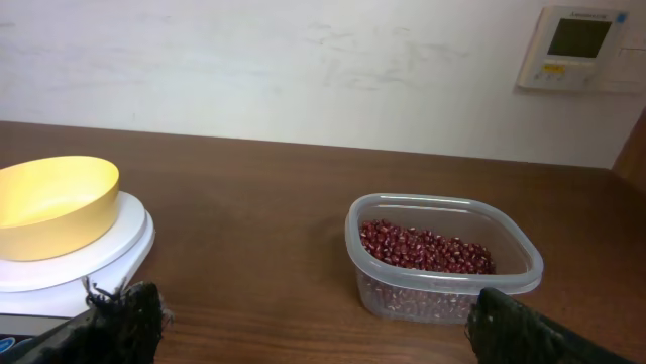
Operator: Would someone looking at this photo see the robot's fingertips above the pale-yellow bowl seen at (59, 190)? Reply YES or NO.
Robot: NO.
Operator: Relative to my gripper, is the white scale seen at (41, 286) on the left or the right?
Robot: The white scale seen at (41, 286)? left.
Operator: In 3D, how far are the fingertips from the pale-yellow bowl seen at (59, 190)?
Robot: It's 356 mm.
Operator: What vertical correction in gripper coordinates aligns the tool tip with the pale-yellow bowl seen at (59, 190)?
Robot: Move 75 mm down.
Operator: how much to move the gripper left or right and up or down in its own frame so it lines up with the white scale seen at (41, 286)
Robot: The gripper should go 225 mm left and 115 mm down.
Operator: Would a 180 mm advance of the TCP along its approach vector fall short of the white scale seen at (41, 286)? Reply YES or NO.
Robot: NO
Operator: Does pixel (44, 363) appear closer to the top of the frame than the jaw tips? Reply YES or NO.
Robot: NO.
